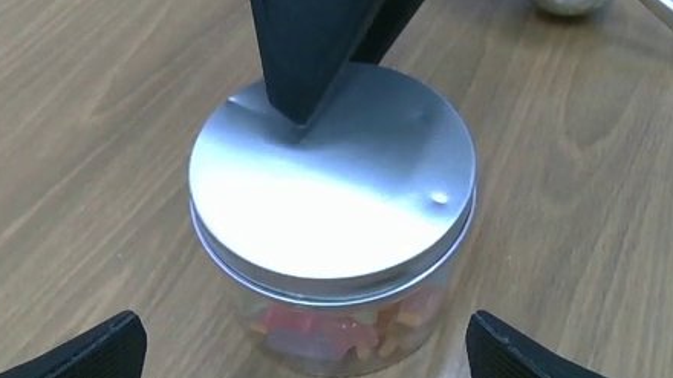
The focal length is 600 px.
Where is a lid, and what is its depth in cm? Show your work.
Pixel: (335, 211)
Edge pixels: (191, 213), (474, 161)
Apparent size = √((474 - 191)² + (213 - 161)²) = 288 px
Real size ≈ 8.0 cm
Distance = focal length · real size / apparent size = 600 · 8.0 / 288 = 16.7 cm
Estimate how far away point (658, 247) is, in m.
0.23
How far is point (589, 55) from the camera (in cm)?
29.0
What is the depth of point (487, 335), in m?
0.13
